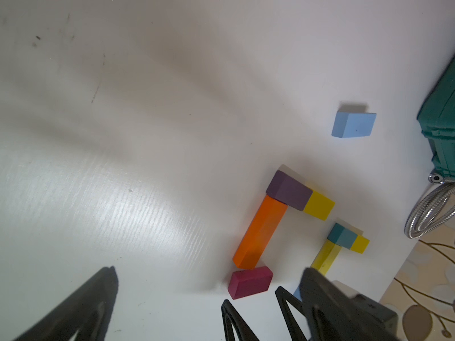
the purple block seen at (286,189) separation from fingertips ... 156 millimeters
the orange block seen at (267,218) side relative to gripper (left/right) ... Right
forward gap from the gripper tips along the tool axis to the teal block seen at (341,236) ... 170 millimeters
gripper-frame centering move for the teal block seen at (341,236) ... Right: 217 millimeters; down: 144 millimeters
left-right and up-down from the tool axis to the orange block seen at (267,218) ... Right: 68 millimeters; down: 60 millimeters
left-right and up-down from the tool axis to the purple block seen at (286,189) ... Right: 89 millimeters; down: 31 millimeters
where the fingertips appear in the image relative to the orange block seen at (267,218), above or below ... Below
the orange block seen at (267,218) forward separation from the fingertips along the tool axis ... 112 millimeters
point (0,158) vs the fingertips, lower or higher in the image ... Higher
